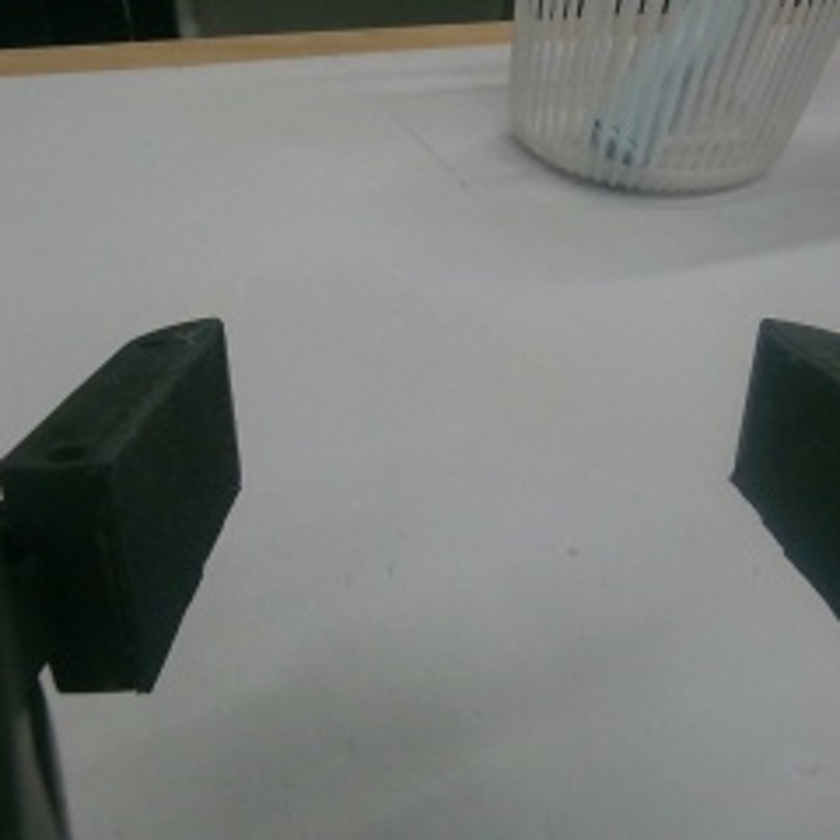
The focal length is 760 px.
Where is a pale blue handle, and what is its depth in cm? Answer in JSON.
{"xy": [656, 82], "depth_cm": 28.0}
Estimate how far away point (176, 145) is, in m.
0.311
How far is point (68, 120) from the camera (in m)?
0.317
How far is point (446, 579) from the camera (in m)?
0.169
